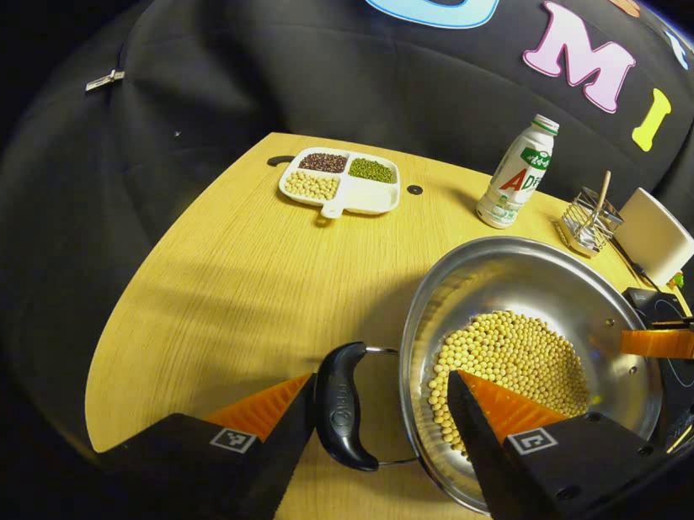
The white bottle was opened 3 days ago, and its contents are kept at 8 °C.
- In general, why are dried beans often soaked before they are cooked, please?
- To shorten the cooking time
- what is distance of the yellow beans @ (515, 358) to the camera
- 20.3 centimetres
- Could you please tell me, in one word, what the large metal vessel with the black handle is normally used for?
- Cooking
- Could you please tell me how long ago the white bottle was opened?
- The white bottle was opened 3 days ago.
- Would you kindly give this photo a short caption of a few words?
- Gripper near a pot of yellow beans
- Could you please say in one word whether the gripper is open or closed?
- Open
